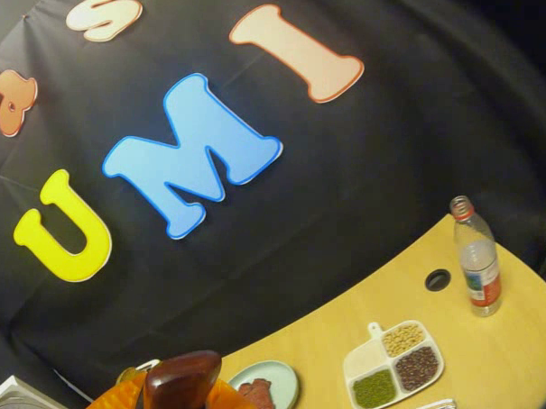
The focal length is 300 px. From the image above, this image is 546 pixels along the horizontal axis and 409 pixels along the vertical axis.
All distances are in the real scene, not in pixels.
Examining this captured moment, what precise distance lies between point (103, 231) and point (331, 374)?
0.619 meters

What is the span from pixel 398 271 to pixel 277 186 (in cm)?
32.5

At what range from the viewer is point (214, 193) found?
61.2 centimetres

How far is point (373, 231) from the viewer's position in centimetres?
62.5

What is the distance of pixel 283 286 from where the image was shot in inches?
25.45

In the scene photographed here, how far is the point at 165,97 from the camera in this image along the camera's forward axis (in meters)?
0.574

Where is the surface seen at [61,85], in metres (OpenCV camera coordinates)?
(-0.493, -0.388, 0.551)

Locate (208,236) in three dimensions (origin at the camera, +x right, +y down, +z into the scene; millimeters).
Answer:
(-143, 80, 626)

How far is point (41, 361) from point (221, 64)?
120.4cm

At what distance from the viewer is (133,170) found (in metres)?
0.595

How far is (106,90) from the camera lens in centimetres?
56.4

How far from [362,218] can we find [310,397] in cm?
41.1

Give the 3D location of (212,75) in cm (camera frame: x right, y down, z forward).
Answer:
(-10.3, -32.2, 57.0)

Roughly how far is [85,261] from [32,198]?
0.847 ft

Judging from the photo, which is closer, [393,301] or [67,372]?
[393,301]

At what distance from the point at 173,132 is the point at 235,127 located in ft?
0.441

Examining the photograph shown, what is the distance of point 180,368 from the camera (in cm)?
7.5

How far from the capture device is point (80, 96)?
56.0 cm

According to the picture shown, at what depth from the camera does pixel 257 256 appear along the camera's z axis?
0.635m

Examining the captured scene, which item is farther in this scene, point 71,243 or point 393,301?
point 71,243
